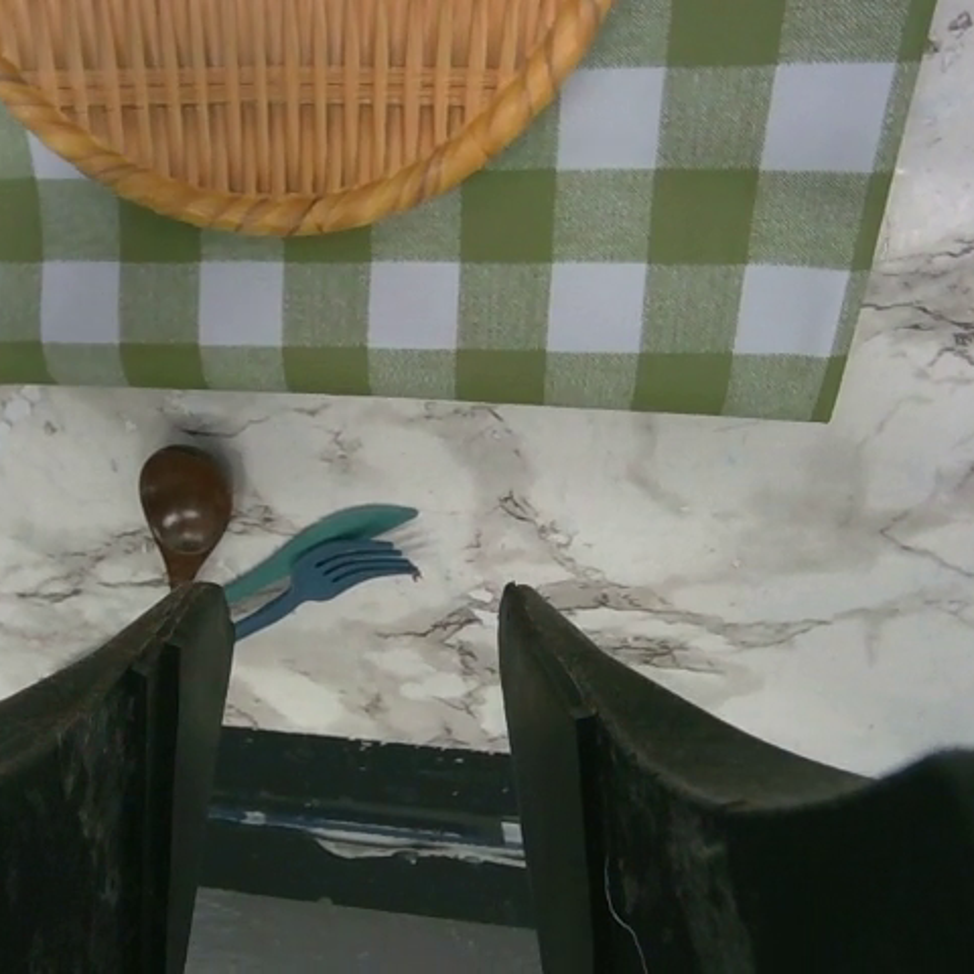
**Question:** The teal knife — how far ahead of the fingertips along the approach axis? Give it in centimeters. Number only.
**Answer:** 10.9

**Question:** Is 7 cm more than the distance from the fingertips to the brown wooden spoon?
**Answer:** no

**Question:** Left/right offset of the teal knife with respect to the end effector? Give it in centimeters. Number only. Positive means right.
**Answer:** -0.6

